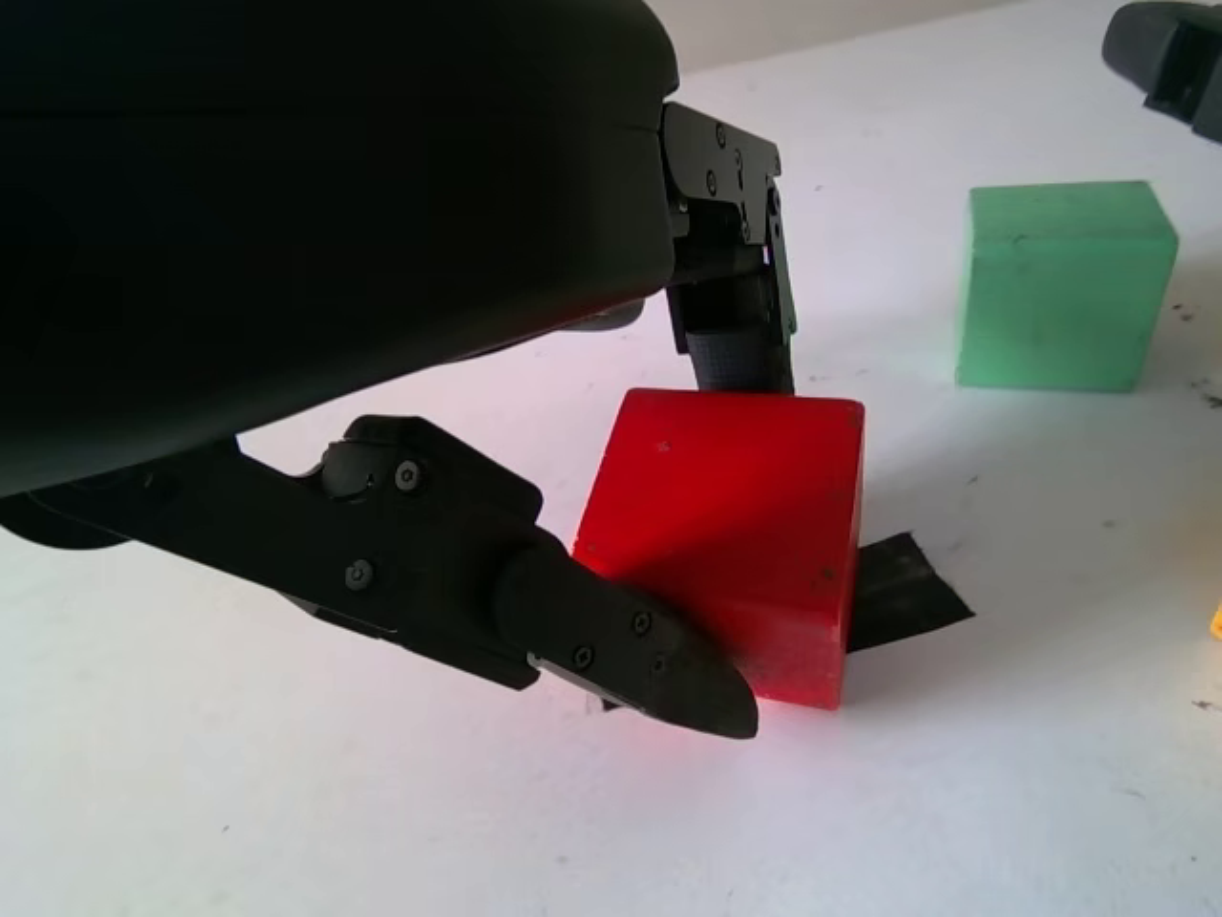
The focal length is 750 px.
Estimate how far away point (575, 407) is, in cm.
22.7
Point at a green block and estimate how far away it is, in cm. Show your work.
Position in the image: (1066, 276)
Edge pixels: (1064, 389), (1071, 185)
Apparent size = √((1071 - 1064)² + (389 - 185)²) = 204 px
Physical size ≈ 5.6 cm
Depth = focal length × physical size / apparent size = 750 × 5.6 / 204 = 20.6 cm
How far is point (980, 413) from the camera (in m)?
0.205
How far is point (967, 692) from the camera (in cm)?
14.9
